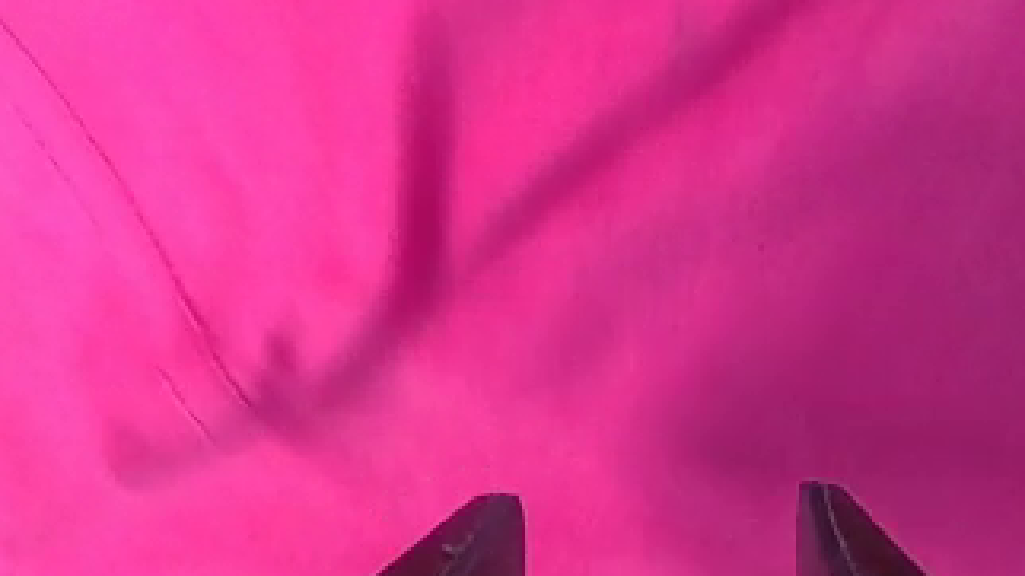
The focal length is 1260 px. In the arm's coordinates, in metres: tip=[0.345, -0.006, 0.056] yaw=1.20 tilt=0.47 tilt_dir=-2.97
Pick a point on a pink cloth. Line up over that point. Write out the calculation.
Pink cloth: at (316, 58)
Spot straight below the gripper: (701, 425)
Gap right in the picture ~ -0.049 m
Gap up in the picture ~ 0.046 m
Picture right, in the arm's axes = (cos(yaw), sin(yaw)) = (cos(1.20), sin(1.20)) = (0.362, 0.932)
Picture up, in the arm's axes = (-sin(yaw), cos(yaw)) = (-0.932, 0.362)
Move = gap right * picture right + gap up * picture up = -0.049 * (0.362, 0.932) + 0.046 * (-0.932, 0.362) = (-0.061, -0.029) m
Goal = tip + move = (0.345, -0.006) + (-0.061, -0.029) = (0.284, -0.035) m
Length of the move = sqrt((-0.061)**2 + (-0.029)**2) = 0.068 m
Lined up before moving (within 0.02 m)? 0.068 >= 0.02, so no
